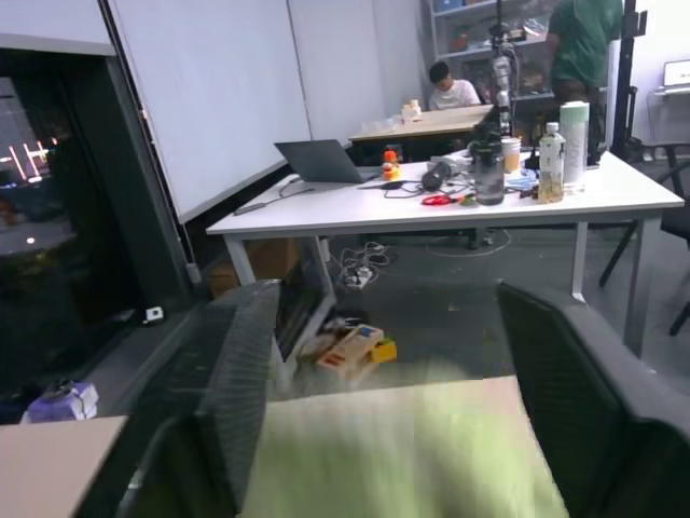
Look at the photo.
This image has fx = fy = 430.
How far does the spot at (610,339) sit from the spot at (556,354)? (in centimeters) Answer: 0.9cm
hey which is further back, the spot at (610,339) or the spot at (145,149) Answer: the spot at (145,149)
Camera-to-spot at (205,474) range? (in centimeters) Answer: 6.7cm
